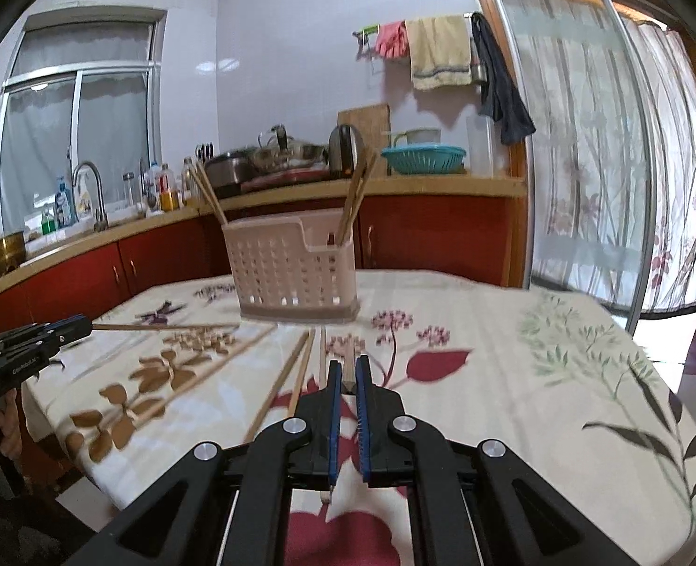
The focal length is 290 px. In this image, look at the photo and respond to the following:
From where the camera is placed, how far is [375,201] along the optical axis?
683mm

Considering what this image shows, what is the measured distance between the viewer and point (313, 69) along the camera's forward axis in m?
1.166

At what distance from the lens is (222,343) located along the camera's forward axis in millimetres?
357

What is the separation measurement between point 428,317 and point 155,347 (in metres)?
0.400

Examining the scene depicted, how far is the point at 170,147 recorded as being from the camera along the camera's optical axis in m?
1.339

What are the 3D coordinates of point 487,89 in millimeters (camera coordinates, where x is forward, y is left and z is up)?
(794, -512, 722)

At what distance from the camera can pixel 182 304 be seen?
512mm

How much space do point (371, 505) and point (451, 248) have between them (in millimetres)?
584

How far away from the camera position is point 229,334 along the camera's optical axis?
1.244 ft

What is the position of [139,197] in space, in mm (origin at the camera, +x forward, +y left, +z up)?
(1226, 1145, 488)

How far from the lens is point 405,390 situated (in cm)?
24.8

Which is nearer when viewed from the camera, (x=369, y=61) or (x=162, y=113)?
(x=369, y=61)

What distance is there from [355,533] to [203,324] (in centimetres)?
38.5

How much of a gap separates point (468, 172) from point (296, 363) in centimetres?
103.9

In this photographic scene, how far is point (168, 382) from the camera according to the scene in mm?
273

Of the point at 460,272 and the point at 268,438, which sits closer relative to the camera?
the point at 268,438

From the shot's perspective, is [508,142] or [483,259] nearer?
[483,259]

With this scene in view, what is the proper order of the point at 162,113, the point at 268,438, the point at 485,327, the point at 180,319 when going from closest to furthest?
the point at 268,438 < the point at 485,327 < the point at 180,319 < the point at 162,113

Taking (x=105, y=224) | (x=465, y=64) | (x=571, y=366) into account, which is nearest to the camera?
(x=571, y=366)

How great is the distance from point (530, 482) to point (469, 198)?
0.613m

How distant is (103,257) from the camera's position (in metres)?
0.701

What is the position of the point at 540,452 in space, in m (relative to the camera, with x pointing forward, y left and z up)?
(0.150, -0.145, -0.123)

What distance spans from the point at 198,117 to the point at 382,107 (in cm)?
121.8
